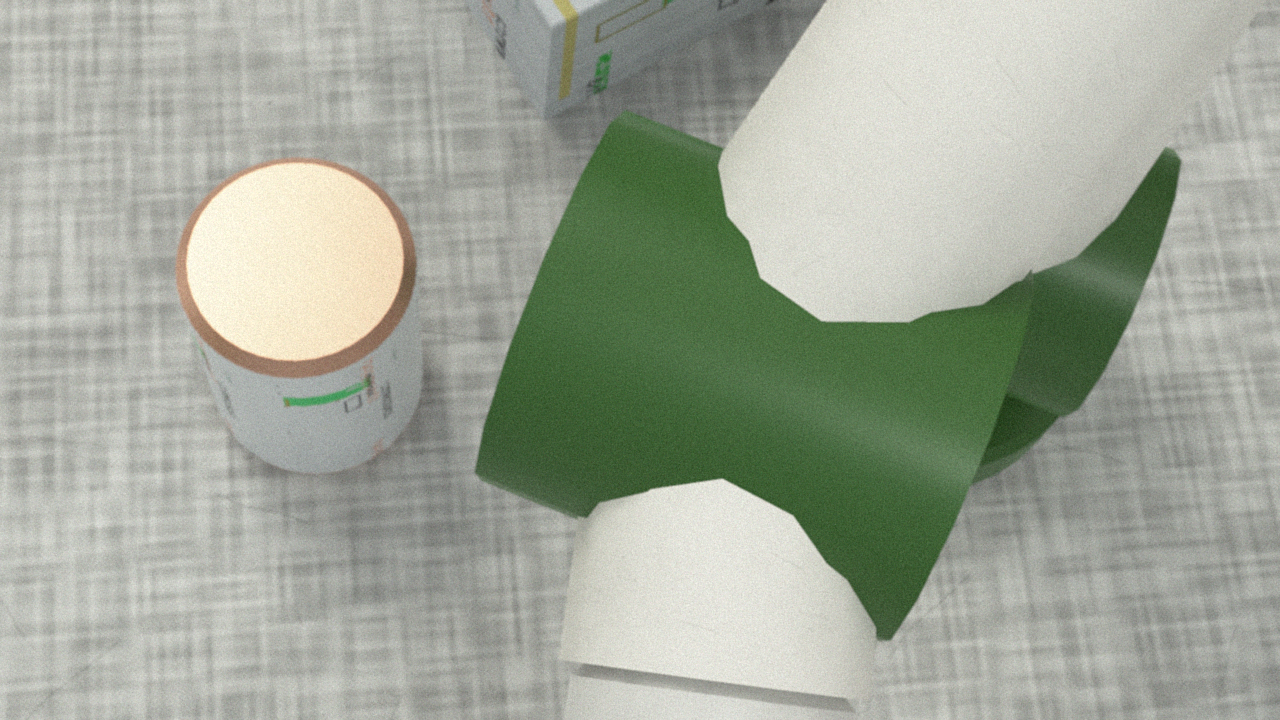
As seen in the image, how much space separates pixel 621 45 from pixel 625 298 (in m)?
0.338

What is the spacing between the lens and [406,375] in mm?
659

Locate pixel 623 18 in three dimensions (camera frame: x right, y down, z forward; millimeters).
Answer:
(-6, -124, 714)

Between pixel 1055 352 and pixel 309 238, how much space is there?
0.763 ft

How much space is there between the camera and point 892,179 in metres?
0.404

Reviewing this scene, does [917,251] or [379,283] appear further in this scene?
[379,283]

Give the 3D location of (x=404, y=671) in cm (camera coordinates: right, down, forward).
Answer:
(-8.1, 10.7, 67.8)

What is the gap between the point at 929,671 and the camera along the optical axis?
2.275 ft

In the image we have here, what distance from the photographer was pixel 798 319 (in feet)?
1.356

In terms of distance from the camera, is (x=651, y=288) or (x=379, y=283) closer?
(x=651, y=288)

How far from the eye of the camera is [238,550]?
68.7cm

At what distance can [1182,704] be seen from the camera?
0.697m

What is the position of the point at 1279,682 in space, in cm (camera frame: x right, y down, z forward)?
(22.8, 11.5, 70.3)

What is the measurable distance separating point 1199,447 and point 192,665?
14.64 inches

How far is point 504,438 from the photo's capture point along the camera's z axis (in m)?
0.426

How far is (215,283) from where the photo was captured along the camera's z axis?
0.603 meters

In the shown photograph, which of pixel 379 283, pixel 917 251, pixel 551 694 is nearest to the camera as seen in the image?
pixel 917 251

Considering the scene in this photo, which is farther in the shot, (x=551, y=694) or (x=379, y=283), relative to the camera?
(x=551, y=694)

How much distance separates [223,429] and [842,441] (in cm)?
34.8

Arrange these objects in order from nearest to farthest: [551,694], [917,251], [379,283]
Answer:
[917,251]
[379,283]
[551,694]

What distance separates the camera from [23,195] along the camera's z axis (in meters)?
0.726

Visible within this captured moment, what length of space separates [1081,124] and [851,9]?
0.053m

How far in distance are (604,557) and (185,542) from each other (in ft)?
0.980
